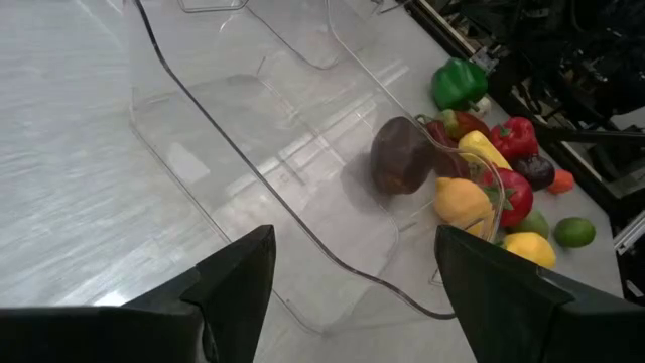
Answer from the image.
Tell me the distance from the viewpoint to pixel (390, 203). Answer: 13.3 in
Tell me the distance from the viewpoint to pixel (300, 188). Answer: 11.2 in
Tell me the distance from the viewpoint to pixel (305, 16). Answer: 17.7 in
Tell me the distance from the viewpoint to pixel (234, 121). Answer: 11.1 in
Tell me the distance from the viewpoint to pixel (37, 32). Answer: 8.9 in
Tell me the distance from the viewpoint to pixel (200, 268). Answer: 2.9 in
